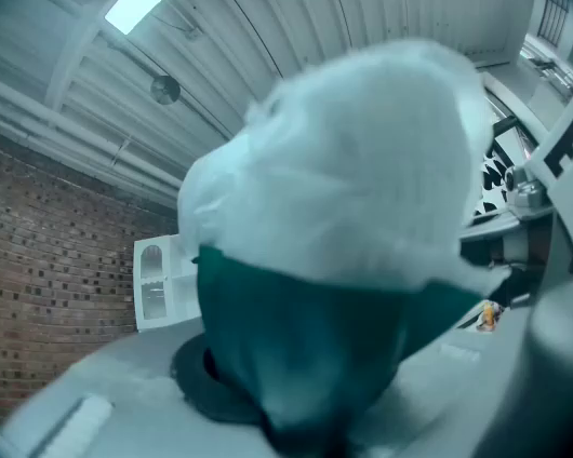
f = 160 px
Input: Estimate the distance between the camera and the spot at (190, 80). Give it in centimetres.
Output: ~86.7 centimetres
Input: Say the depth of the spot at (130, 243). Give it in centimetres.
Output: ~108.0 centimetres
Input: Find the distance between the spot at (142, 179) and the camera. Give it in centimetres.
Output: ~112.1 centimetres
